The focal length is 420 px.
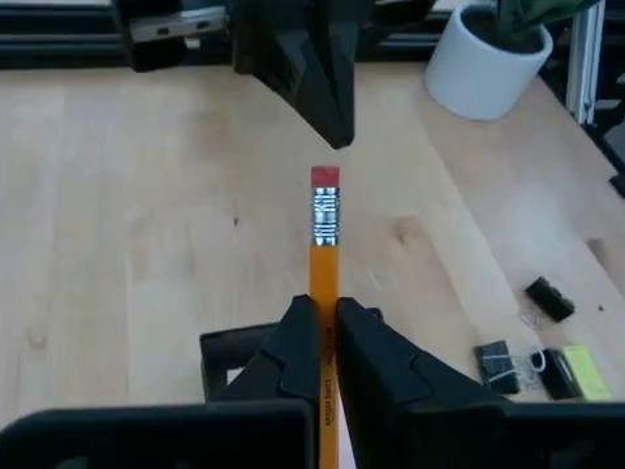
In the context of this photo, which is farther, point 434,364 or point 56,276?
point 56,276

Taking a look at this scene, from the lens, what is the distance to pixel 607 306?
1.119 feet

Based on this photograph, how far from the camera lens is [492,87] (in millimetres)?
409

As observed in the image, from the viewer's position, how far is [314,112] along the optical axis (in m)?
0.201

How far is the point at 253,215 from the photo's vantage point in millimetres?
323

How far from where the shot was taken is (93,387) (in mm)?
234

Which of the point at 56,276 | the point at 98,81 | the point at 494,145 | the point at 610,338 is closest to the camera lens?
the point at 56,276

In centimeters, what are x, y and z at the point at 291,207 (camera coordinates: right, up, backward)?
(-1.8, 2.1, -33.4)

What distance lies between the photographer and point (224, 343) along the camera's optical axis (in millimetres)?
216

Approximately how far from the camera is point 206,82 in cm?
39.4

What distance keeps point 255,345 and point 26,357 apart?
0.456 feet

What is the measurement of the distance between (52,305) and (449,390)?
0.267m

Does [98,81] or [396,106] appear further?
[396,106]

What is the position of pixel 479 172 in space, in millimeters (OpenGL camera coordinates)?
(153, 57, -398)

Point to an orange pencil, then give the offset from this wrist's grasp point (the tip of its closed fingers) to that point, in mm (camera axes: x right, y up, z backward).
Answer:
(323,282), offset (-1, 9, 13)

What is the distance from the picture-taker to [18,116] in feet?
1.080

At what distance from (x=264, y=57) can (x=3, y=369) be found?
22.8 cm

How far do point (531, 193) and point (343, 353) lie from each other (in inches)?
14.50
